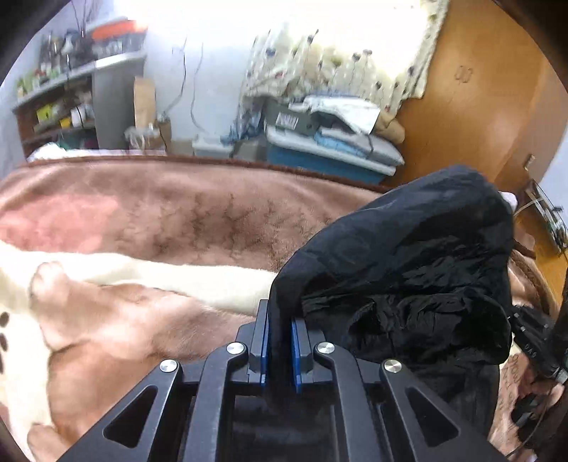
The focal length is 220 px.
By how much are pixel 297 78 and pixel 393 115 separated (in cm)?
57.7

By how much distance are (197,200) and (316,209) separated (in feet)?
0.709

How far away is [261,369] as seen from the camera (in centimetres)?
7.0

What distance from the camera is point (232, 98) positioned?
936mm

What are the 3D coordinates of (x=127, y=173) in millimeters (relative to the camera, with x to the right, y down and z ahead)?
(-301, -145, 331)

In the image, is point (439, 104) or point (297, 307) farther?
point (439, 104)

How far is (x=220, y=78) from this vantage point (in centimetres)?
84.1

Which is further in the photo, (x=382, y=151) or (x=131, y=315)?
(x=382, y=151)

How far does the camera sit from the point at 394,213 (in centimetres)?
11.7

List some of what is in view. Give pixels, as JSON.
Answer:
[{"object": "cluttered shelf", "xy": [63, 103]}]

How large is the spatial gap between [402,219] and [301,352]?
94 mm

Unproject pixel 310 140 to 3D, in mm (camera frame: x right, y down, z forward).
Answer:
(123, -464, 863)

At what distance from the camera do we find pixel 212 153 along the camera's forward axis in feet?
3.553

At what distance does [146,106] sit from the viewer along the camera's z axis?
0.770 meters

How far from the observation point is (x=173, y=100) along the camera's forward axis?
88.1cm

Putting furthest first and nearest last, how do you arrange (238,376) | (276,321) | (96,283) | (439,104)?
(439,104) → (96,283) → (276,321) → (238,376)

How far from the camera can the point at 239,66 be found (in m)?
0.794

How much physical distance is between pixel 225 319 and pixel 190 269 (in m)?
0.082
